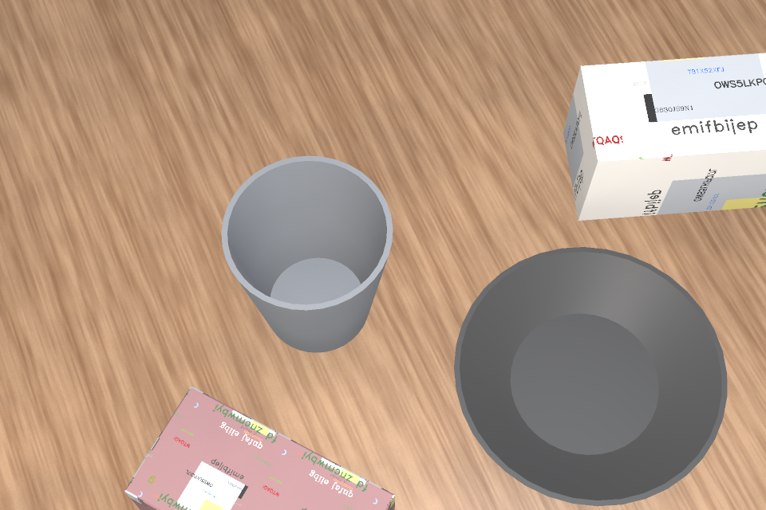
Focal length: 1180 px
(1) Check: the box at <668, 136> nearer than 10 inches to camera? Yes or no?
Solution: No
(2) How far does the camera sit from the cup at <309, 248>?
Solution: Its depth is about 27.0 inches.
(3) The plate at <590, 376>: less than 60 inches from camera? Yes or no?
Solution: Yes
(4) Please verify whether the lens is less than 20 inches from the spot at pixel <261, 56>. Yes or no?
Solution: No
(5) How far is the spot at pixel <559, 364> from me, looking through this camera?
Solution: Its depth is about 26.3 inches.
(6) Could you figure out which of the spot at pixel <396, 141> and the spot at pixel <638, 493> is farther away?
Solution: The spot at pixel <396, 141> is farther.
